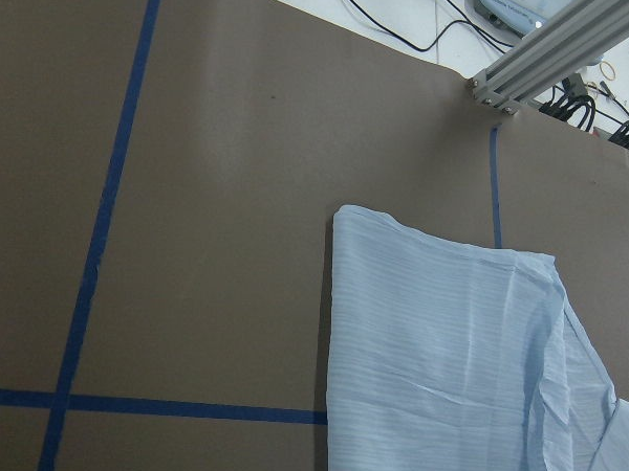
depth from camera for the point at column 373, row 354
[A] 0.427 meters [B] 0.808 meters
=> [A] 0.427 meters
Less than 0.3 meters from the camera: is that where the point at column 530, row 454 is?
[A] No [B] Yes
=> [A] No
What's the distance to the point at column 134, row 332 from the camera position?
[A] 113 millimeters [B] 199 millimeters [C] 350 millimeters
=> [C] 350 millimeters
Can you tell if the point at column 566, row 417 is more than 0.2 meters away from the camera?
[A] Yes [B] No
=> [A] Yes
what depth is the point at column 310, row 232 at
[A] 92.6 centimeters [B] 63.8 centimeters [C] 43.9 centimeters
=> [C] 43.9 centimeters
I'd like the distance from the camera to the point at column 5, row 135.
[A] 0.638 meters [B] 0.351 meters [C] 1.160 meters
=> [B] 0.351 meters
